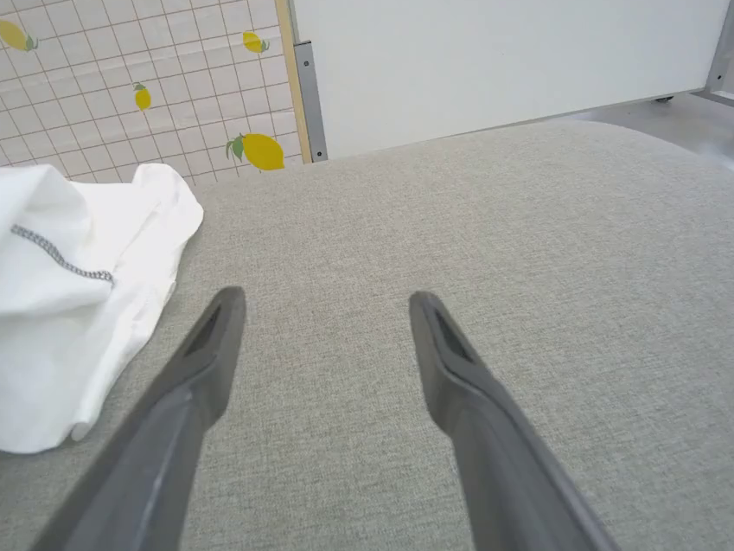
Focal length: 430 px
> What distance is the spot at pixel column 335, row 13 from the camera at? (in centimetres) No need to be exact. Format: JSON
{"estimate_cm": 94}
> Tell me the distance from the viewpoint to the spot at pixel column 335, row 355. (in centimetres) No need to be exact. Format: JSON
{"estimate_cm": 21}
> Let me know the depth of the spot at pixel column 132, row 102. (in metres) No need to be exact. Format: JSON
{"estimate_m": 0.77}
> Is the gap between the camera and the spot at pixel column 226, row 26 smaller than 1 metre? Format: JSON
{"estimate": true}
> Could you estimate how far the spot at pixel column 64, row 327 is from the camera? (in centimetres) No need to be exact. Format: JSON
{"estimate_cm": 19}
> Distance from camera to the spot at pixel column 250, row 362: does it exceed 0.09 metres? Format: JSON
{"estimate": true}
